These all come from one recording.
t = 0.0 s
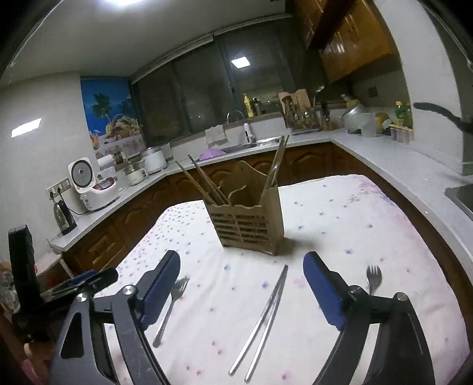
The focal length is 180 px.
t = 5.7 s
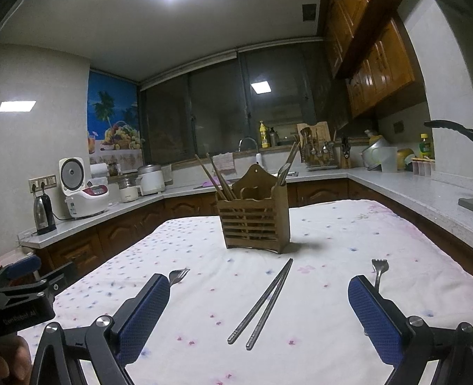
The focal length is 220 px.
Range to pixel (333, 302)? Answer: 233mm
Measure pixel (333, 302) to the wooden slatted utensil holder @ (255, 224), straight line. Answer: 241mm
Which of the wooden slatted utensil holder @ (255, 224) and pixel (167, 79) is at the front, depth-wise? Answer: the wooden slatted utensil holder @ (255, 224)
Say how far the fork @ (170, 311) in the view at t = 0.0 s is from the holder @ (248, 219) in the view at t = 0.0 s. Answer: 236mm
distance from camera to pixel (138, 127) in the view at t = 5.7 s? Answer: 2428mm
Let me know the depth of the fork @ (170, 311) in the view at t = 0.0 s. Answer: 279mm
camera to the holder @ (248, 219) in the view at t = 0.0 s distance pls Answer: 351mm
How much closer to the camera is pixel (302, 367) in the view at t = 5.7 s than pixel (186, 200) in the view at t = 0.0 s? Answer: 1500mm
